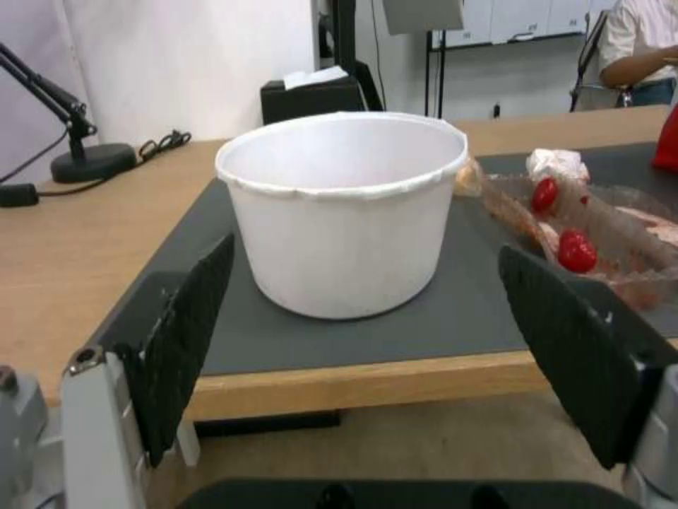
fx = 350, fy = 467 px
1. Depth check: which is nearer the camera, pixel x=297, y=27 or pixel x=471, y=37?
pixel x=297, y=27
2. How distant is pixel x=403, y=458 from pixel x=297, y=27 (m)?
approx. 0.963 meters
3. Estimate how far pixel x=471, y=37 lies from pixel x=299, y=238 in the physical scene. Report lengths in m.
approx. 2.892 meters
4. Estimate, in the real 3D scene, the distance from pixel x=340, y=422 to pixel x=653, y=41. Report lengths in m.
approx. 2.033 meters
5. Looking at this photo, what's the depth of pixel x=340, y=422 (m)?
approx. 1.189 meters
